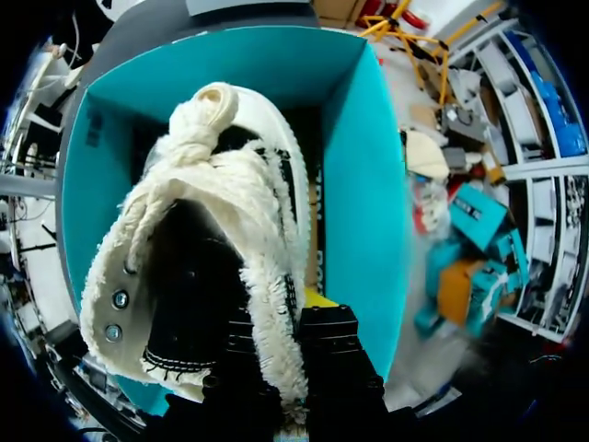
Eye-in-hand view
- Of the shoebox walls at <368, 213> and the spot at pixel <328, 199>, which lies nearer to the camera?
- The shoebox walls at <368, 213>
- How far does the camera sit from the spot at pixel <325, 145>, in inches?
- 8.7 in
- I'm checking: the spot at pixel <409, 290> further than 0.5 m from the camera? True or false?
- True
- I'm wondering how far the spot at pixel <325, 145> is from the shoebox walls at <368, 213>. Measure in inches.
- 4.3 in
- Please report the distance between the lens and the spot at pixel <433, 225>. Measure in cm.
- 102.2 cm
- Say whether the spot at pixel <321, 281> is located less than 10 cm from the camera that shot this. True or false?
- False
